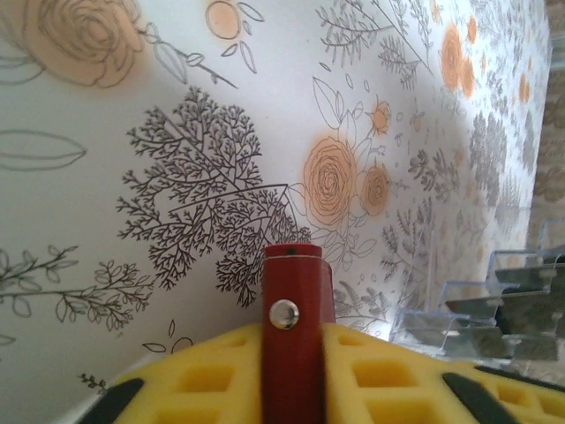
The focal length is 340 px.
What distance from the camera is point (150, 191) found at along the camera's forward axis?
0.308 feet

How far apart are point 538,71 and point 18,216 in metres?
0.688

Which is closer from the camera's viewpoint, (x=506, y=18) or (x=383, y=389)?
(x=383, y=389)

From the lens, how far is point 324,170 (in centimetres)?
15.0

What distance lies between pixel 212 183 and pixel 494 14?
360 millimetres

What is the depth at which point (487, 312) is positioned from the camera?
0.199 metres

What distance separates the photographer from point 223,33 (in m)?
0.106

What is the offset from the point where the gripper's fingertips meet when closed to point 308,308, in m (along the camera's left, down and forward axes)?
(-0.004, -0.012, -0.014)

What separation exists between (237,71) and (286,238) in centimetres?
6.3

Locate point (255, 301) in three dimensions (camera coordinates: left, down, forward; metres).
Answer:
(0.011, 0.033, 0.127)

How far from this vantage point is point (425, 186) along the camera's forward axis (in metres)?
0.237

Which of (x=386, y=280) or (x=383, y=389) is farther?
(x=386, y=280)

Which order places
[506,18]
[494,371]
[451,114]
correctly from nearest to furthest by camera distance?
[494,371] < [451,114] < [506,18]

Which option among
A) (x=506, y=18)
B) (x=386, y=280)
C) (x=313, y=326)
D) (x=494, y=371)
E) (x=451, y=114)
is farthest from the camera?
(x=506, y=18)

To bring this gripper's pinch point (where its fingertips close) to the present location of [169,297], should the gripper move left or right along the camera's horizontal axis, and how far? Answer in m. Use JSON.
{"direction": "left", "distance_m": 0.036}

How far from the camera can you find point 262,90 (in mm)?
120

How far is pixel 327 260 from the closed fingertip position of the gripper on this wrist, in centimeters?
6.9

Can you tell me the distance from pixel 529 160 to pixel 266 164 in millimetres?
585

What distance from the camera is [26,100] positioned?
2.84 inches

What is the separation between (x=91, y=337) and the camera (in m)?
0.086

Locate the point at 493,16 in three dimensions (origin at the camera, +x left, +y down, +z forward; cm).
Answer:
(-19.6, -18.5, 32.2)

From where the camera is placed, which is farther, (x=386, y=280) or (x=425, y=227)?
(x=425, y=227)

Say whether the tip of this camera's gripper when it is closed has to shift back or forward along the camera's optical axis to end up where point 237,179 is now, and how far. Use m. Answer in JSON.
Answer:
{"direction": "forward", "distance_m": 0.022}

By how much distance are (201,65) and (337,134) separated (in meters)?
0.073

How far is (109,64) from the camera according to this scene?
3.27 inches

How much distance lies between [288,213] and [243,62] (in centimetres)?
5.7

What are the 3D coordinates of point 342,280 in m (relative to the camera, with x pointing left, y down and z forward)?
(-0.028, 0.033, 0.169)
